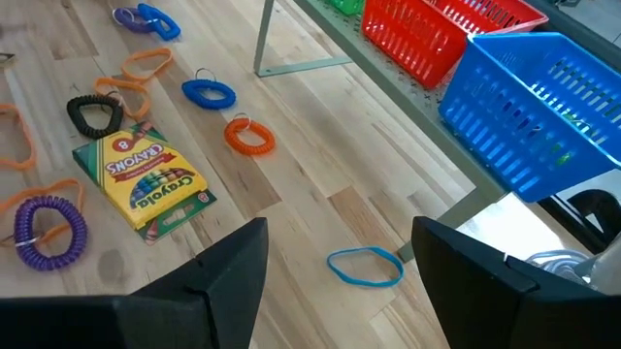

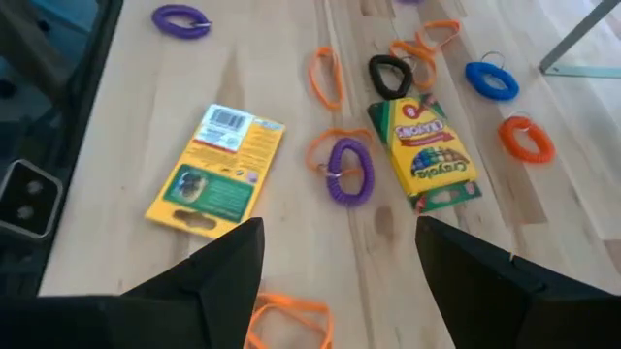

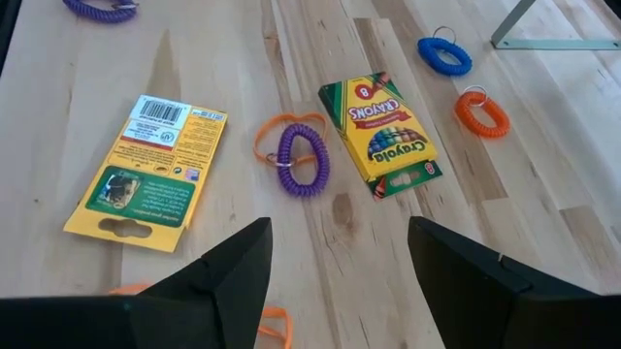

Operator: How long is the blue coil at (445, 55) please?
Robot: close to 62 mm
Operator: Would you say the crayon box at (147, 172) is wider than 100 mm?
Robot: No
